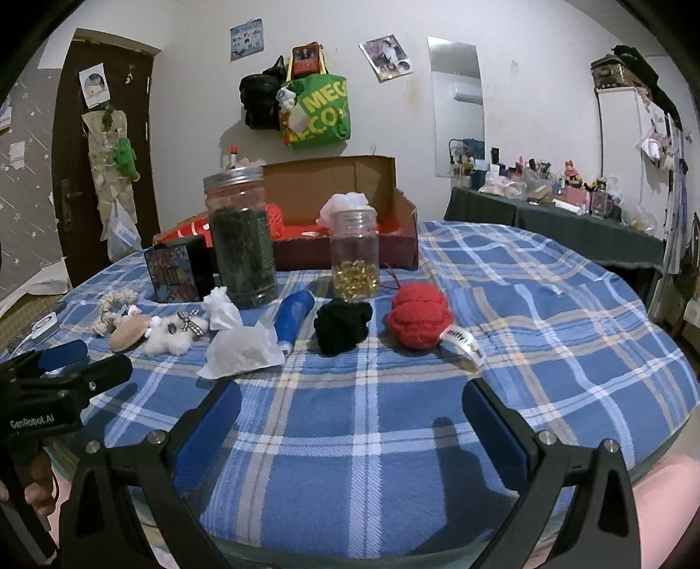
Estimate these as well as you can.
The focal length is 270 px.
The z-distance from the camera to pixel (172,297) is 10.0 inches.
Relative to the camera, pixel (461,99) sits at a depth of 40.5 inches.
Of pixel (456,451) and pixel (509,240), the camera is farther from pixel (509,240).
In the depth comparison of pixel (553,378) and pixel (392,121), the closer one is pixel (553,378).
